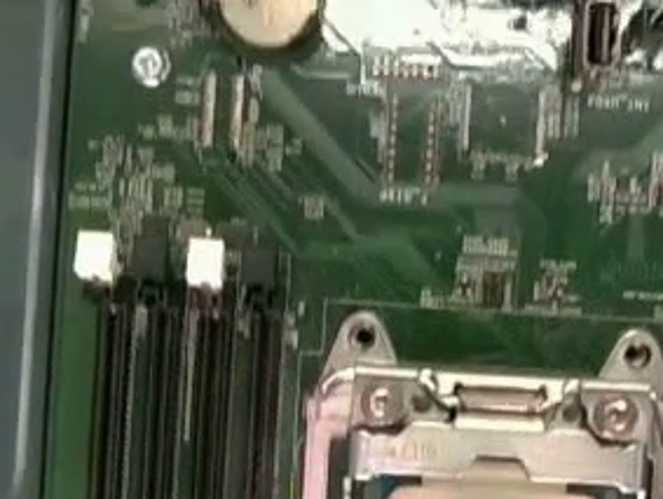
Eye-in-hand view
What depth would a depth sensor at the camera report for pixel (392,197)? Report lengths in centimetres. Reply in plain English.
It's about 19.0 cm away.
depth from camera for the green motherboard at (460,144)
Report lengths in centimetres. Reply in plain English.
19.0 cm.
Quick one: depth of pixel (101,373)? Report lengths in centimetres. Reply in plain English.
Roughly 18.8 cm.
Find the distance between pixel (488,158) and the camera. Report lengths in centimetres. Reply in plain English.
About 18.9 cm from the camera.
I need the actual distance from pixel (392,197) to the green motherboard at (460,144), not the on-screen one. Report lengths in centimetres. Reply in plain English.
My estimate is 1.8 cm.
Is pixel (420,329) more distant from the camera than 7.7 cm?
yep
